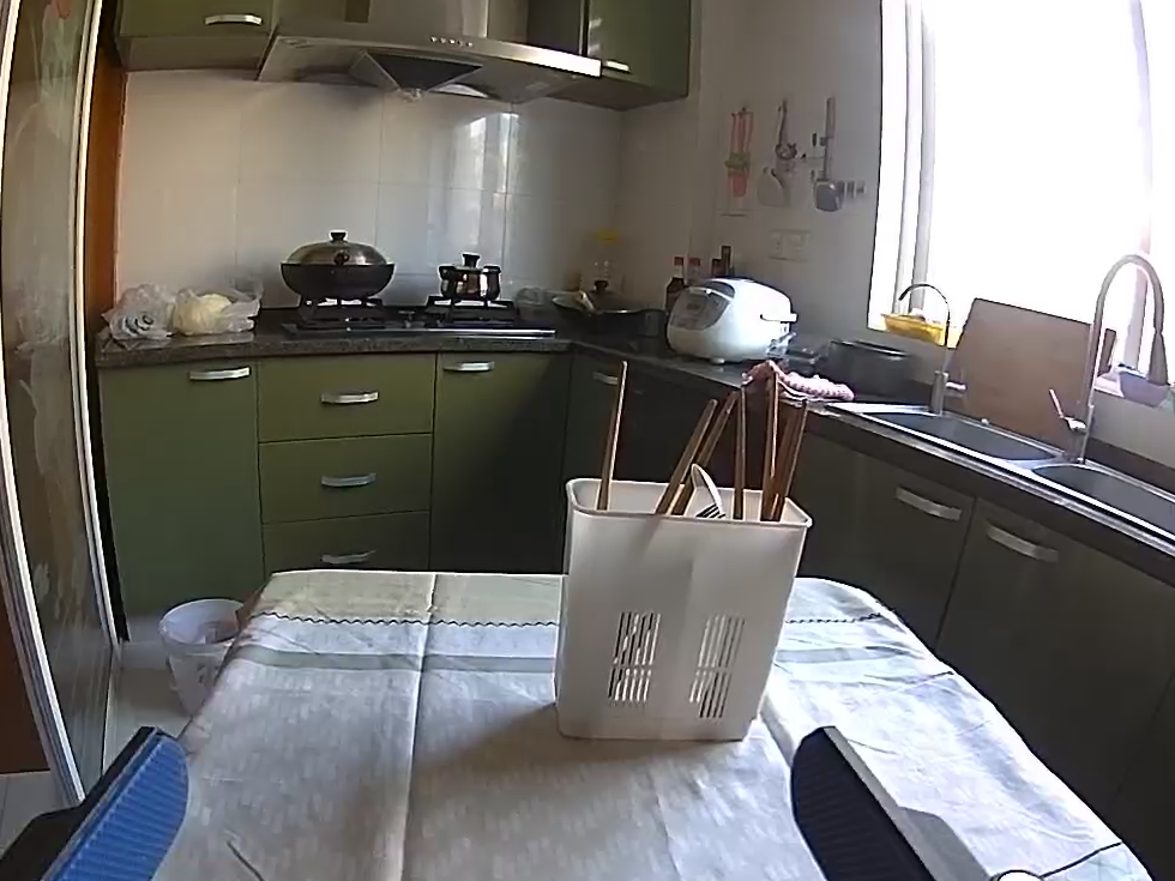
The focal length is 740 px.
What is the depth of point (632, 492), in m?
0.46
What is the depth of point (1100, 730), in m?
0.73
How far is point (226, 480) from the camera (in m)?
1.78
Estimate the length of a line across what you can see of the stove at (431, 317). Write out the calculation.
Real size ≈ 67.3 cm
Edge pixels: (293, 317), (522, 318)
Size in the image = √((522 − 293)² + (318 − 317)²) = 229 px
